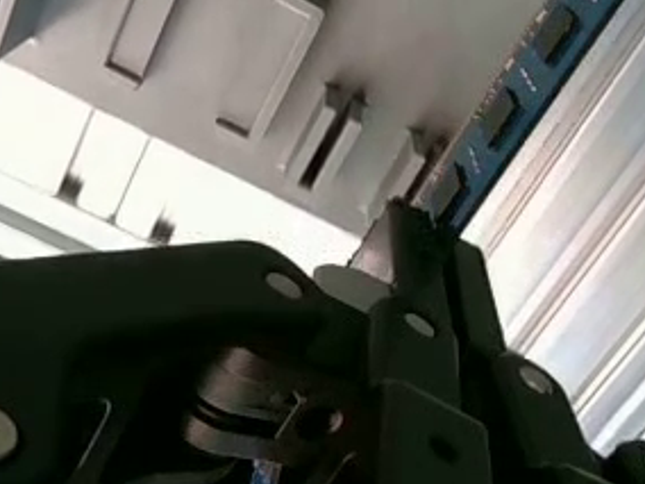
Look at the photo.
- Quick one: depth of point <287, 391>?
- Around 11.1cm.
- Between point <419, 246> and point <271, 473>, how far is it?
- Around 5.5cm.
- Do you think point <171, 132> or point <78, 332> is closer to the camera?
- Point <78, 332>.
